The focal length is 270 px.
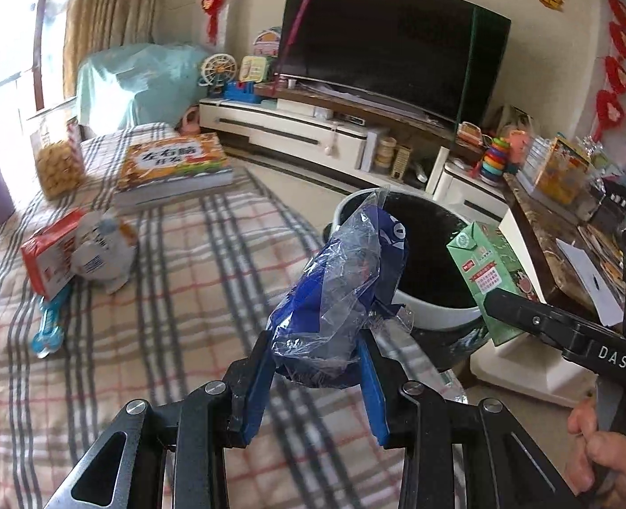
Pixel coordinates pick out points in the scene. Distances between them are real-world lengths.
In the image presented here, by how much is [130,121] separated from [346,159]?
1.296 metres

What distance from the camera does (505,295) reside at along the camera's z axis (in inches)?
5.26

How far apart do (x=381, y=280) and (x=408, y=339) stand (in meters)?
0.108

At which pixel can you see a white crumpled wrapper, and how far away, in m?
(104, 251), 0.175 m

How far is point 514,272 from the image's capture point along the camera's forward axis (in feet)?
0.499

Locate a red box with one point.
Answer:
(51,255)

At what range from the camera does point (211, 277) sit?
0.721 ft

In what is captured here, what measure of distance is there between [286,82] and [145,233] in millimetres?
1527

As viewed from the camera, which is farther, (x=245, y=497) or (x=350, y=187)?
(x=350, y=187)

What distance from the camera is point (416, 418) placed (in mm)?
63

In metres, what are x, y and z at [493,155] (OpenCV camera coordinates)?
(0.836, -0.469, 1.011)

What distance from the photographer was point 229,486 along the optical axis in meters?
0.110

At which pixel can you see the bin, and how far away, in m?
(419, 260), 0.370 m

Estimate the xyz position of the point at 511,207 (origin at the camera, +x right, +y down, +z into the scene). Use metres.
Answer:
(0.646, -0.161, 0.714)

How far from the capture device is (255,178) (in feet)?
1.236

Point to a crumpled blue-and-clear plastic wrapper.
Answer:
(339, 282)

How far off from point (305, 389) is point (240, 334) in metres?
0.063

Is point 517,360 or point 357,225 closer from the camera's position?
point 357,225

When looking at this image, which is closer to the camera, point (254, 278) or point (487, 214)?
point (254, 278)

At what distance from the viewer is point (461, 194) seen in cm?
115.6

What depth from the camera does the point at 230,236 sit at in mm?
255

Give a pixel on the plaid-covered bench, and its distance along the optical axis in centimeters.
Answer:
[158, 340], 17.3 centimeters
